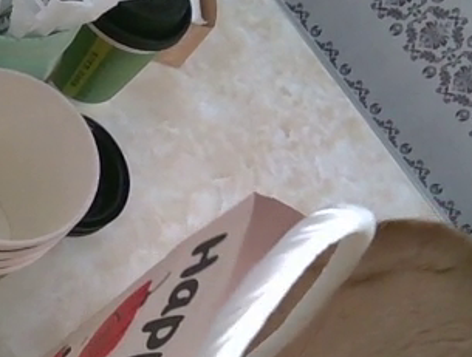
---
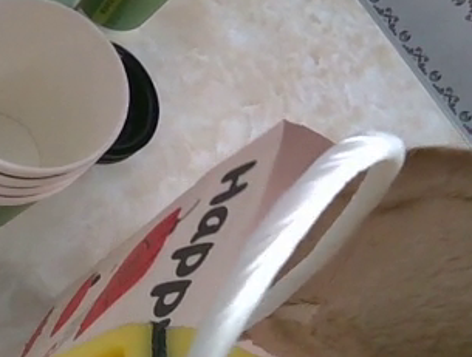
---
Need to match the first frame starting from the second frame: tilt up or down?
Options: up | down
up
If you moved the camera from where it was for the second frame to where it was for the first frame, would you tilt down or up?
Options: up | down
up
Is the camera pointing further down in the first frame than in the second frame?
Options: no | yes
no
